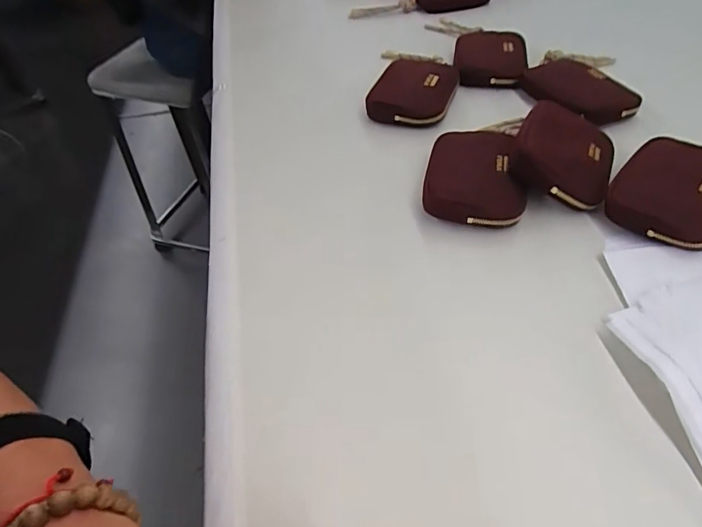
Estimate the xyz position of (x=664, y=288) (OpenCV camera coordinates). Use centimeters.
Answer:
(21.3, 1.7, 32.1)

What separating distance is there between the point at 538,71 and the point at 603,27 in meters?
0.49

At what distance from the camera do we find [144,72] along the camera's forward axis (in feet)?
3.62

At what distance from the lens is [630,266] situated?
0.34m

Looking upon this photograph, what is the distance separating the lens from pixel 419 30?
0.67 m

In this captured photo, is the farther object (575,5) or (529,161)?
(575,5)

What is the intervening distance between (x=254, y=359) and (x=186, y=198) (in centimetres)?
134.8

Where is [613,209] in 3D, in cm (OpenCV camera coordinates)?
(20.1, -4.1, 36.2)

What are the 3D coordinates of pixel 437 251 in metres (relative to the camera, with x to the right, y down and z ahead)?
(0.074, -0.010, 0.409)

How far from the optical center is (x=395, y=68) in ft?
1.78

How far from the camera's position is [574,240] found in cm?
36.6

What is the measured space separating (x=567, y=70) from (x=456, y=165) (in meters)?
0.22

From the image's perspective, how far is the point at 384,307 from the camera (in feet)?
1.47

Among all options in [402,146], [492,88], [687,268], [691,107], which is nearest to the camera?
[687,268]

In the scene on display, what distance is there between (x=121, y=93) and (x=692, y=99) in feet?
3.90

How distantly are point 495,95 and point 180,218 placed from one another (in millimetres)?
1415

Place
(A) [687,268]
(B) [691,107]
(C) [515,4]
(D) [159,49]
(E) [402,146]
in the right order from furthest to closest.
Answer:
1. (D) [159,49]
2. (B) [691,107]
3. (C) [515,4]
4. (E) [402,146]
5. (A) [687,268]

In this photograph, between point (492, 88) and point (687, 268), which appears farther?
point (492, 88)

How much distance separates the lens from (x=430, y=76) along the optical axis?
0.50 metres

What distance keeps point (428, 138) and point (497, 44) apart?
186 millimetres

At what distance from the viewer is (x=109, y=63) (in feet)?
3.70

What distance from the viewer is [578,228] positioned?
1.233 ft
